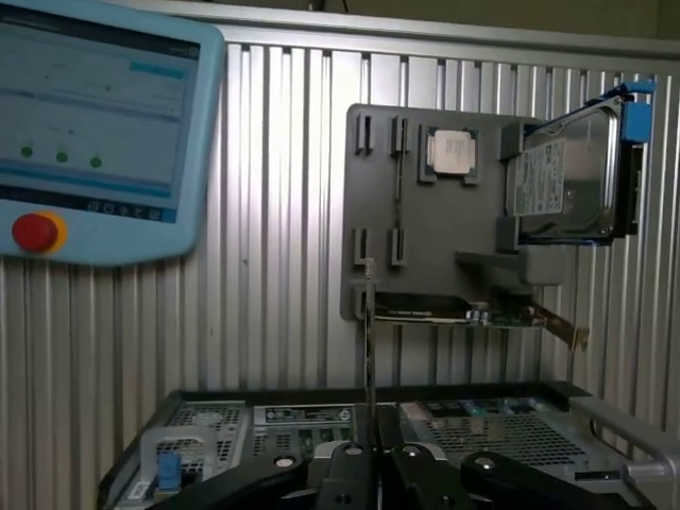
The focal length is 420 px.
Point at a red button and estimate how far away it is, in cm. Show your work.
Position in the image: (34, 231)
Endpoints: (34, 214), (34, 251)
Span in the image = 251 - 214 = 37 px
Physical span ≈ 3.0 cm
Depth = focal length * physical span / span in the image = 420 * 3.0 / 37 = 34.1 cm
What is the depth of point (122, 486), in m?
0.267
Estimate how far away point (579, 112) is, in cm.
33.9
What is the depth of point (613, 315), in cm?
46.9
